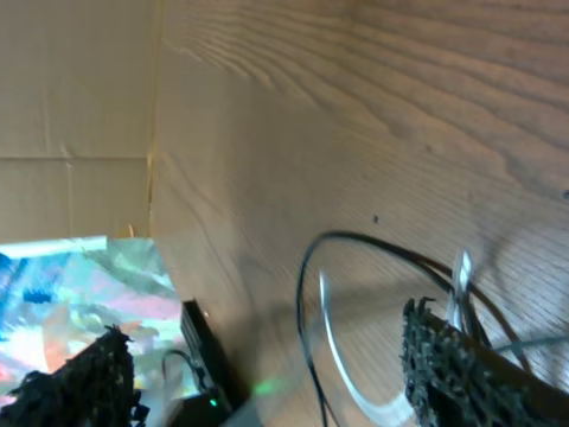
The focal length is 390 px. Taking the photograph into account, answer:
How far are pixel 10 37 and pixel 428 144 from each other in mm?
765

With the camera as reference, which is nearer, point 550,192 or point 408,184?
point 550,192

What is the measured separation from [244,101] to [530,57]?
308mm

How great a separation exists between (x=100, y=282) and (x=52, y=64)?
21.02 inches

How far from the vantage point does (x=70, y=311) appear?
0.953 m

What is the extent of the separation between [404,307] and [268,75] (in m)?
0.261

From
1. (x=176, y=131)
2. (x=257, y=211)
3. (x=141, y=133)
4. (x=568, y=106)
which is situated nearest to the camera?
(x=568, y=106)

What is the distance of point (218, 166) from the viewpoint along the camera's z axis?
52.4 centimetres

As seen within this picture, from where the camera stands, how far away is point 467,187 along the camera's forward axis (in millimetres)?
216

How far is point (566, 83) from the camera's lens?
0.573 ft

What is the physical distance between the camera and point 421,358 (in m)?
0.085

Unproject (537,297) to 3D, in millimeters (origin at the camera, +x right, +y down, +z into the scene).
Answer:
(118, 39, 190)

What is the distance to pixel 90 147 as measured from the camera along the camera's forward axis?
0.801 meters

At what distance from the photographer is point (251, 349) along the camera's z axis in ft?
1.543

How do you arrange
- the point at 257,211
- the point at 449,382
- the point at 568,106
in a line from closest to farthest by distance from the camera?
the point at 449,382 < the point at 568,106 < the point at 257,211

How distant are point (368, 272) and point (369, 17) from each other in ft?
0.588

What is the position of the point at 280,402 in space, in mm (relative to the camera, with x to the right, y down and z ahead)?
(-5, 204, 416)

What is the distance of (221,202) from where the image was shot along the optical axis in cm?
52.4

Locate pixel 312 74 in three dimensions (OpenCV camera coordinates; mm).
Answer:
(23, -118, 329)

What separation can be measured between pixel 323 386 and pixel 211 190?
31.3cm

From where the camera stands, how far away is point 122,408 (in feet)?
0.280

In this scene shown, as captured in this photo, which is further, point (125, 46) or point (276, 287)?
point (125, 46)

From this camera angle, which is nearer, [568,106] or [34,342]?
[568,106]
